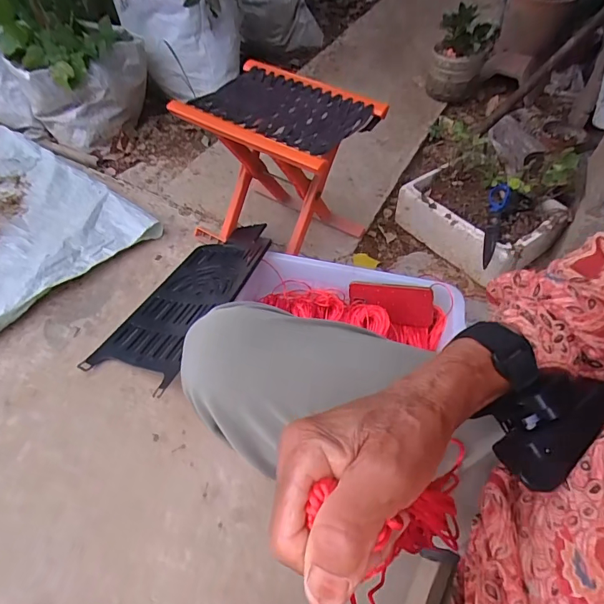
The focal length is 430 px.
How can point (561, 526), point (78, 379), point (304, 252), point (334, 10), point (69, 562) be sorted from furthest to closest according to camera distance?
point (334, 10), point (304, 252), point (78, 379), point (69, 562), point (561, 526)

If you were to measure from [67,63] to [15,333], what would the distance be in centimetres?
74.3

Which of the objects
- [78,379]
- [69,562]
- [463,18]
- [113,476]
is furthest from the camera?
[463,18]

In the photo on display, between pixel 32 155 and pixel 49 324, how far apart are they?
656 millimetres

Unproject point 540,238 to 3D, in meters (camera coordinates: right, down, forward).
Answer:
(0.506, -0.136, 0.915)

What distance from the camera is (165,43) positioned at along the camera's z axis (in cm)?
129.5

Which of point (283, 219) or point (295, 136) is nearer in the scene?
point (295, 136)

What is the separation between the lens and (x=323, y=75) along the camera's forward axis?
63.04 inches

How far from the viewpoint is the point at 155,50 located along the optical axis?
4.324 feet

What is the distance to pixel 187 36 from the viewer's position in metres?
1.344

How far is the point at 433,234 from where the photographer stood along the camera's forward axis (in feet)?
3.319

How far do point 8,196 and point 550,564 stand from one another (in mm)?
1306

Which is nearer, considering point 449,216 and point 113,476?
point 113,476

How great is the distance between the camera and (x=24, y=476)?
0.673 metres

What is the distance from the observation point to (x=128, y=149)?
130.2cm

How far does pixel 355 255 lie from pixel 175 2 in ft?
3.229

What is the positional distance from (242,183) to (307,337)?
70.1 centimetres

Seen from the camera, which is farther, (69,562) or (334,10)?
(334,10)

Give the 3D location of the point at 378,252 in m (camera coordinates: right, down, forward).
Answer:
(0.185, -0.120, 1.042)

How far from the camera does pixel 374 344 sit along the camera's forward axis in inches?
14.64

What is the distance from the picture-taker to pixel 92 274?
0.948m

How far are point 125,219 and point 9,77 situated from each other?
694 mm

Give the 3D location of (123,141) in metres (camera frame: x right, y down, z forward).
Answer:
(-0.537, -0.483, 1.295)
